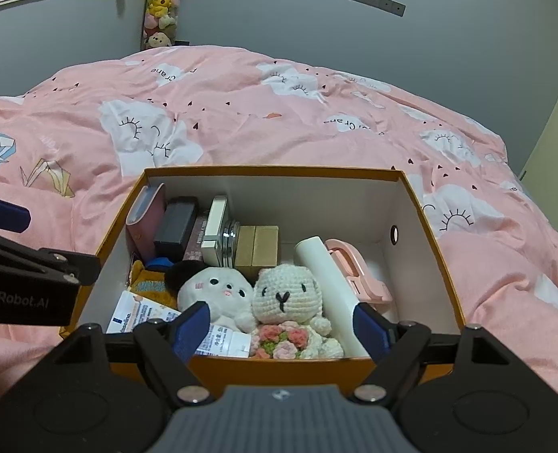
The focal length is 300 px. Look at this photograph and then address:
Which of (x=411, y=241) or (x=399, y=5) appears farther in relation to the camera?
(x=399, y=5)

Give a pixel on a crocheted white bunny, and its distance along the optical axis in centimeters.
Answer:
(288,292), 24.4 centimeters

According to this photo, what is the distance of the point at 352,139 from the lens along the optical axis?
20.77 inches

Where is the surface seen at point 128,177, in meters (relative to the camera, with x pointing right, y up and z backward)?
(-0.241, 0.080, -0.438)

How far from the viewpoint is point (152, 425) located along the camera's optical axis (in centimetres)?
4.3

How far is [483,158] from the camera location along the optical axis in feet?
2.703

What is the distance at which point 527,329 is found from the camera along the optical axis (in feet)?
0.687

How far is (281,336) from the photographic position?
22.3 cm

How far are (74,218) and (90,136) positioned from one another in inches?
6.03

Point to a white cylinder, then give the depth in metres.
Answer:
[328, 282], 0.274 metres

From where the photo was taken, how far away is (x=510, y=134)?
1816mm

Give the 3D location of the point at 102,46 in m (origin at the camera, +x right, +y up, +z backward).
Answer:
(-1.172, 1.204, -1.479)

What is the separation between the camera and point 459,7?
139.1cm

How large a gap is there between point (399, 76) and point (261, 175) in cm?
202.8

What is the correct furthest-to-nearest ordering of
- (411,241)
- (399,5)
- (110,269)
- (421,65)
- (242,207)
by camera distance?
(421,65), (399,5), (242,207), (411,241), (110,269)

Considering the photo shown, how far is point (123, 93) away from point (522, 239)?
88.6 cm

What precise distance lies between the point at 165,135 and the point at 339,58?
1808mm

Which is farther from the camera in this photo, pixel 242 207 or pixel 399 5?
pixel 399 5

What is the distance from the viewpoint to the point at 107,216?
14.14 inches
